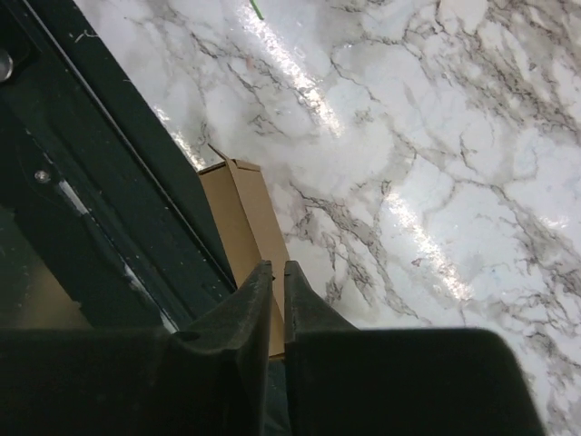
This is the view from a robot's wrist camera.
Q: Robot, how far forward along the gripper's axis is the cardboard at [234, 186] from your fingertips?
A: 7.7 centimetres
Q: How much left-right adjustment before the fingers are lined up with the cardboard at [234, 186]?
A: left: 2.9 centimetres
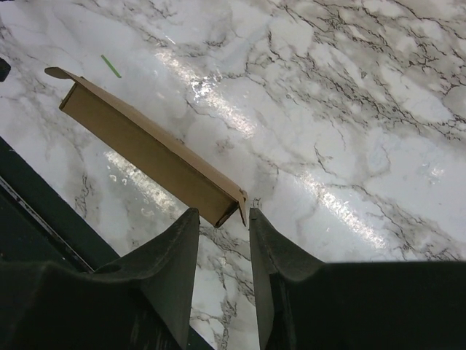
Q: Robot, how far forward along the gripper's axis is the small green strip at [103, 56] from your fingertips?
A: 17.9 centimetres
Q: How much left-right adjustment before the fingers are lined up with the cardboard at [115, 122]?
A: left: 6.8 centimetres
